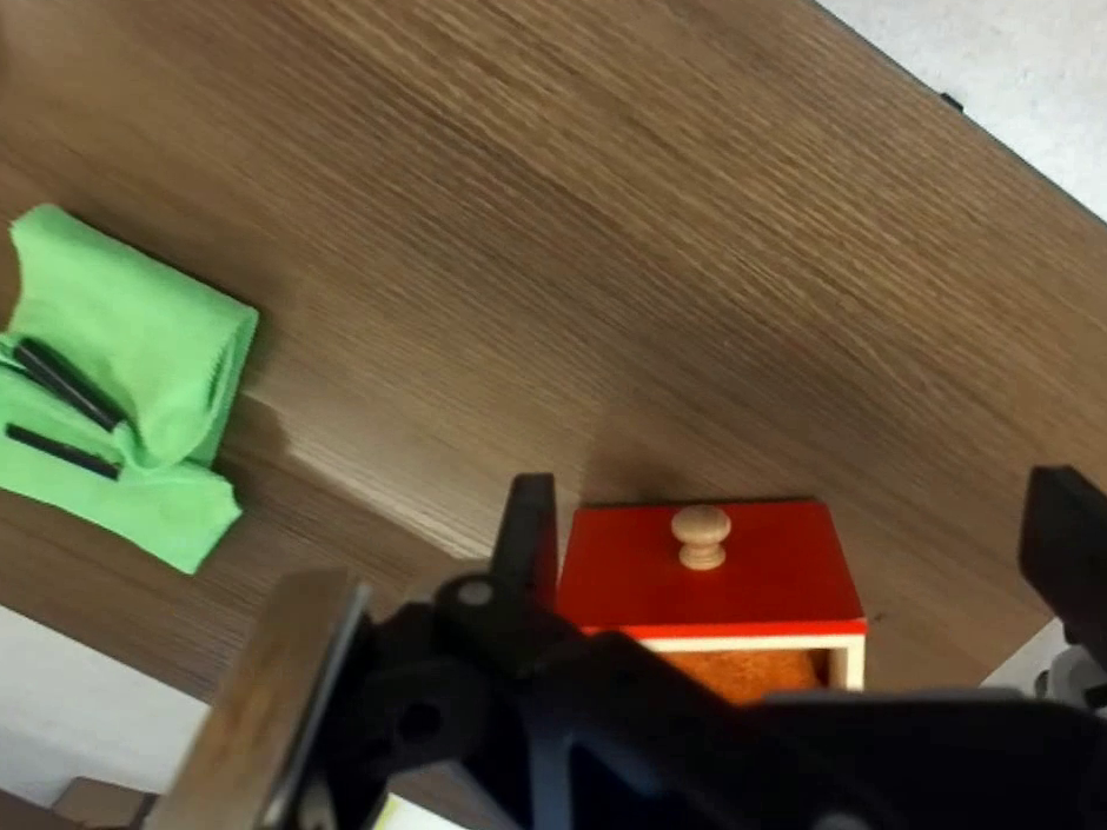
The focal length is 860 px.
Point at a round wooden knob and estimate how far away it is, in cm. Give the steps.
Position in the image: (702, 525)
Opposite edges: (701, 505), (701, 569)
Span in the image = 569 − 505 = 64 px
Physical span ≈ 2.6 cm
Distance from the camera = focal length × physical span / span in the image = 860 × 2.6 / 64 = 34.9 cm
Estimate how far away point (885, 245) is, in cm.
34.8
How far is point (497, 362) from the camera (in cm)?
37.7
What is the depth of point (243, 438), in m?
0.399
